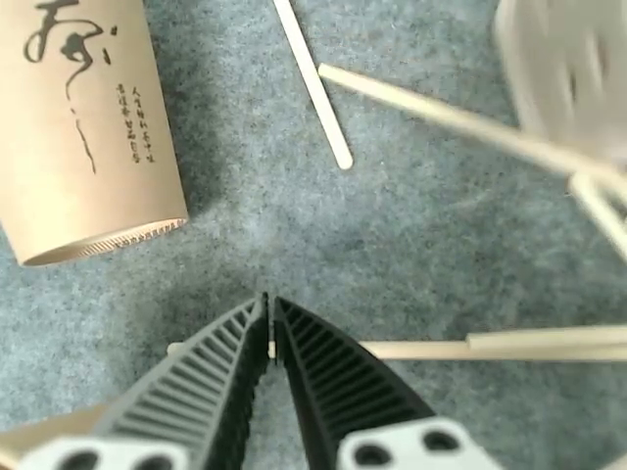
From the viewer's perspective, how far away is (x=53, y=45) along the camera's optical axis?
0.112 metres

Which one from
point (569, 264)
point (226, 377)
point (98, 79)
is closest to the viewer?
point (226, 377)

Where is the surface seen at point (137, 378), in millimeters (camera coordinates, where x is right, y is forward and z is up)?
(-62, 157, -51)

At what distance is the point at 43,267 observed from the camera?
0.164 metres

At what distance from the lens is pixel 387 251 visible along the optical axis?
148 mm

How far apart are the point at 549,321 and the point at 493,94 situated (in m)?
0.076

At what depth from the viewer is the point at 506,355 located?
0.140 metres

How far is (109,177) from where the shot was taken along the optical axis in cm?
11.6

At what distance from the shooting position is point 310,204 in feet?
0.501

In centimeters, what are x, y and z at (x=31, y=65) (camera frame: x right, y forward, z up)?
(-7.0, 11.1, 4.3)

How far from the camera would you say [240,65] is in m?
0.159

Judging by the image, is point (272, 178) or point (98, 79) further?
point (272, 178)

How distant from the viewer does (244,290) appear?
154 mm

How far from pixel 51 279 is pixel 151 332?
43 mm

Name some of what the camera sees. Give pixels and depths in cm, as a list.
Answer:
- paper cup (89, 127): 11.4 cm

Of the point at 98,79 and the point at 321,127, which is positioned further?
the point at 321,127

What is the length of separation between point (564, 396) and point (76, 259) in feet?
0.562

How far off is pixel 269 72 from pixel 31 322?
12.6cm
